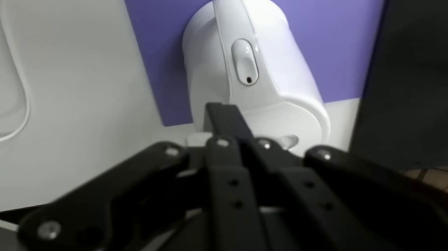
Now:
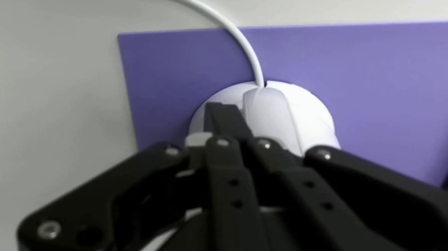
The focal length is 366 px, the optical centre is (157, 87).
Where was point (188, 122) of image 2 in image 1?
[180, 38]
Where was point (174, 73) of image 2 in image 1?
[164, 1]
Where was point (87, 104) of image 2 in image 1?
[102, 39]
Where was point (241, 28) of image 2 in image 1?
out of view
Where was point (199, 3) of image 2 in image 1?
out of view
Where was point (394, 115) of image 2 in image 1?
[328, 4]
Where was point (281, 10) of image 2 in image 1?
out of view
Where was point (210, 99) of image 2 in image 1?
[194, 16]
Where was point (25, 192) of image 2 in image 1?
[62, 124]
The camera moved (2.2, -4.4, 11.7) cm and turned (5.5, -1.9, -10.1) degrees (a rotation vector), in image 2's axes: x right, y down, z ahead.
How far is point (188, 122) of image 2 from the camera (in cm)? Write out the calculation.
In image 1: (180, 38)
Lens distortion: small
With the camera's turn undone = (180, 38) rotated by (-5.5, 1.9, 10.1) degrees = (197, 79)
Parallax in y = 79 - 122 = -43 px
Pixels from centre = 79 - 87 = -8 px
Depth = (focal length * move down - pixels from centre * move ahead) / parallax = (366 * (-4.4) - (-8) * 11.7) / (-43) = (-1610.4 - (-93.6)) / (-43) = -1516.8 / (-43) = 35.3 cm
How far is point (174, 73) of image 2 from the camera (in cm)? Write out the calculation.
In image 1: (164, 1)
Lens distortion: small
With the camera's turn undone = (164, 1) rotated by (-5.5, 1.9, 10.1) degrees = (188, 41)
Parallax in y = 41 - 73 = -32 px
Pixels from centre = 41 - 87 = -46 px
Depth = (focal length * move down - pixels from centre * move ahead) / parallax = (366 * (-4.4) - (-46) * 11.7) / (-32) = (-1610.4 - (-538.2)) / (-32) = -1072.2 / (-32) = 33.5 cm
